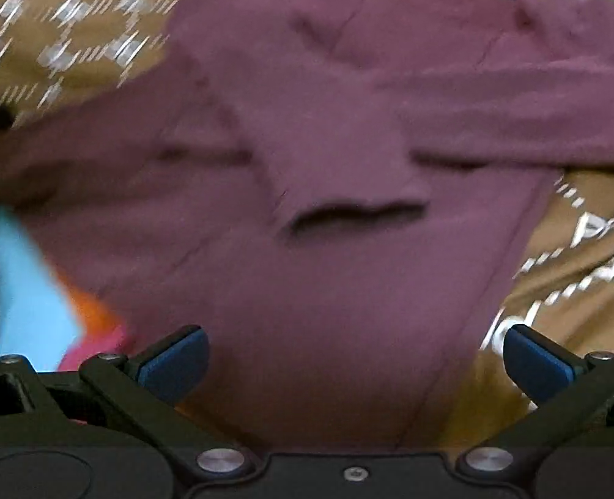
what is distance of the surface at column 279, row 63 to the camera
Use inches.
Roughly 13 inches from the viewpoint.

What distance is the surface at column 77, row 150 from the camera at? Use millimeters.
Depth: 302 millimeters.

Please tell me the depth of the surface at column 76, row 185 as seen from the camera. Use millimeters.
Close to 280 millimeters.

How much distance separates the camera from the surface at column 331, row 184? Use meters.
Maybe 0.25 meters.

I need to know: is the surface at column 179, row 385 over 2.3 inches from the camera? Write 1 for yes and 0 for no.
1

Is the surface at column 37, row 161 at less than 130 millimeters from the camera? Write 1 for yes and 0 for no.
0

